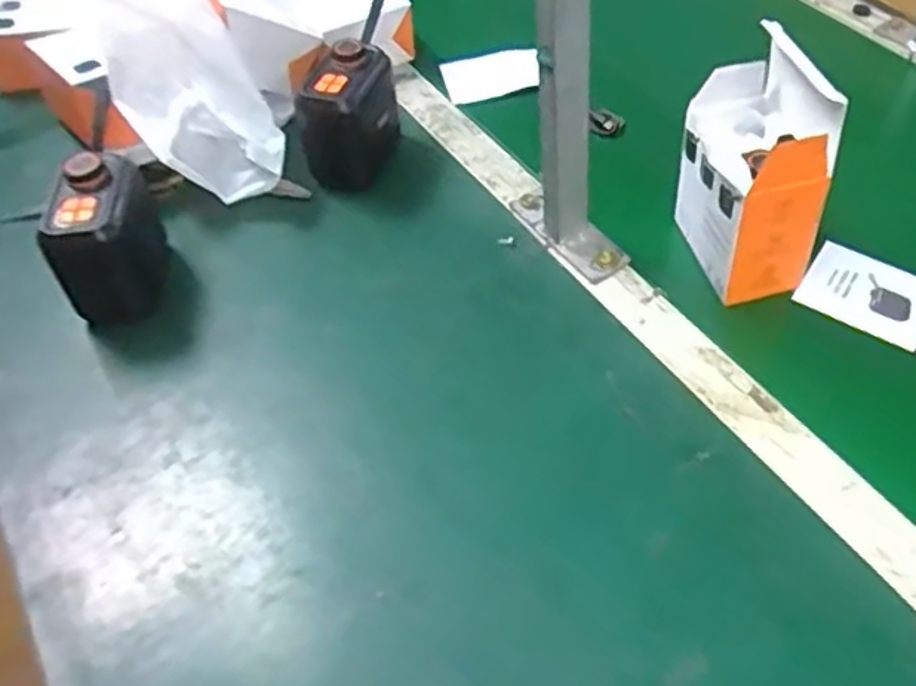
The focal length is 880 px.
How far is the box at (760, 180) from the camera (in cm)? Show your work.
Opposite edges: (784, 29), (724, 305)
Real size ≈ 19.8 cm
Size in pixels = √((784 − 724)² + (305 − 29)²) = 282 px
Distance = focal length × real size / size in pixels = 880 × 19.8 / 282 = 61.8 cm
